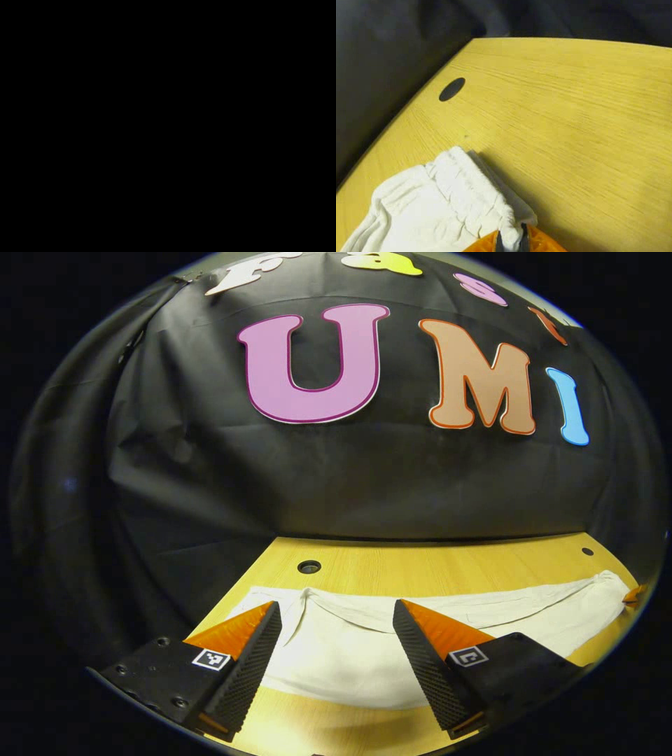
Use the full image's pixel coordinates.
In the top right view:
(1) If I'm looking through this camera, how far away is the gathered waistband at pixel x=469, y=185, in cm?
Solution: 18.4 centimeters
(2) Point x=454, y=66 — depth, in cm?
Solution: 49.9 centimeters
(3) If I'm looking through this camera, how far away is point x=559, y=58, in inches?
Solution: 11.5 inches
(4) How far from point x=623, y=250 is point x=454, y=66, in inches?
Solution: 18.6 inches
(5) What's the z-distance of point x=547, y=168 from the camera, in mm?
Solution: 194 millimeters
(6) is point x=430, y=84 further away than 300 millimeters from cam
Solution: Yes
